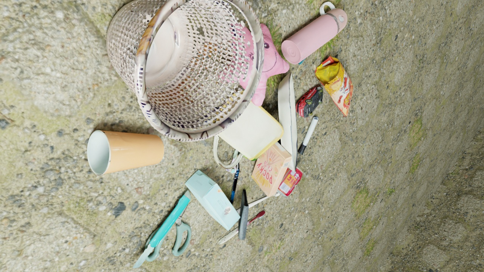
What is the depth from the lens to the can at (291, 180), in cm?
106.7
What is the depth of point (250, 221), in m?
1.05
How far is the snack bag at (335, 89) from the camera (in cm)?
105.1
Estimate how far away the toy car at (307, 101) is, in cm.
100.3
